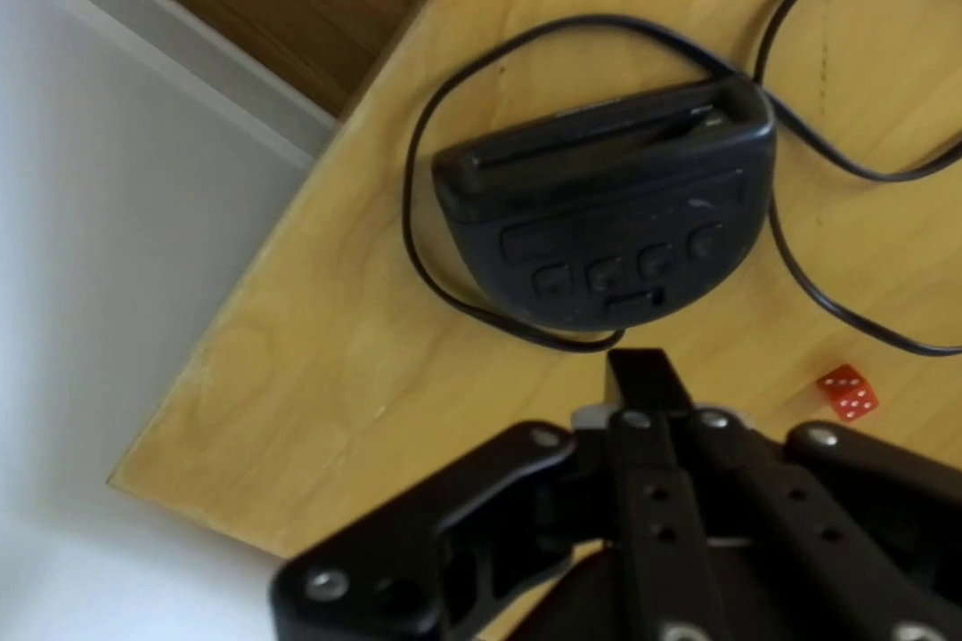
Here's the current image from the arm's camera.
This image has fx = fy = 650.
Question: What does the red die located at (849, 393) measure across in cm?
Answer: 1.8

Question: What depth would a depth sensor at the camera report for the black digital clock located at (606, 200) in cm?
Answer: 18.1

